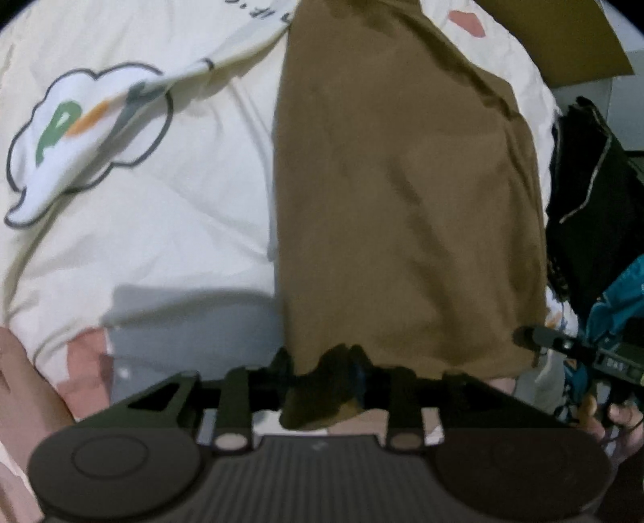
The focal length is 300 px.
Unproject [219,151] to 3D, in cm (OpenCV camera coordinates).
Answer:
(-5.5, -7.2, 14.6)

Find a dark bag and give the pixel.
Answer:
[588,193]

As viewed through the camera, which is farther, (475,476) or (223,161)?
(223,161)

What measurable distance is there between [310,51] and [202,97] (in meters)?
0.081

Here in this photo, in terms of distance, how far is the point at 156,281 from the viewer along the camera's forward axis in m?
0.140

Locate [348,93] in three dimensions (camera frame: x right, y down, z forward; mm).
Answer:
(19, -126, 169)

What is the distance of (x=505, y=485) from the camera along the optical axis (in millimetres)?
37

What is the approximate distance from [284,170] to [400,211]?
83 mm

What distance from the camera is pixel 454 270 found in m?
0.200

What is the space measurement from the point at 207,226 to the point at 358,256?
8.8 centimetres

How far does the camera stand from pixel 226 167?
149 millimetres

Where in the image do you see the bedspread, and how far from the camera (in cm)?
[161, 225], 13.9 cm

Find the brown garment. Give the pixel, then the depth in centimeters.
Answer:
[403, 193], 19.3 centimeters

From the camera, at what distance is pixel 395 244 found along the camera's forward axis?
0.189 metres

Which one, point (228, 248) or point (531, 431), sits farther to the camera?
point (228, 248)

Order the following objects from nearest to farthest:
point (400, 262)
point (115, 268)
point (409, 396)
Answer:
point (409, 396), point (115, 268), point (400, 262)

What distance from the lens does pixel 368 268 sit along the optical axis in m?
0.180

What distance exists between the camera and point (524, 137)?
238 millimetres

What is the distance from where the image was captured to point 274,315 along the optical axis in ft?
0.554

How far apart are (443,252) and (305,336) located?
4.52 inches
